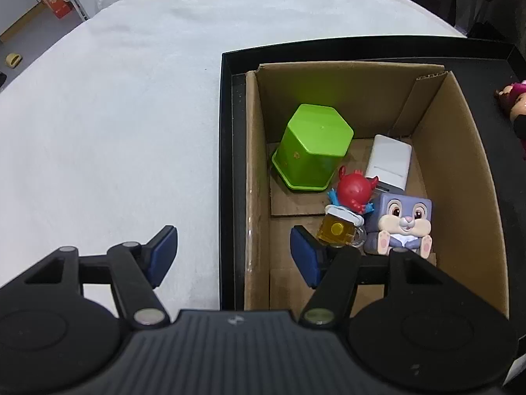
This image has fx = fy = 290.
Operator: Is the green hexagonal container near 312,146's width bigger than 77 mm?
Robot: Nope
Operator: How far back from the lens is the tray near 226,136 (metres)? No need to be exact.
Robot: 0.28 m
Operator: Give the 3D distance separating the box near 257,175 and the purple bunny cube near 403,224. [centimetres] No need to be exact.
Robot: 11 cm
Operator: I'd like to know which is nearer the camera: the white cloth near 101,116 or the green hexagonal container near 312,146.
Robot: The green hexagonal container
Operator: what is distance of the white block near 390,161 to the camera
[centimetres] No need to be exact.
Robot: 22 cm
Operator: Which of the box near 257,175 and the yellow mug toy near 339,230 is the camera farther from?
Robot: The yellow mug toy
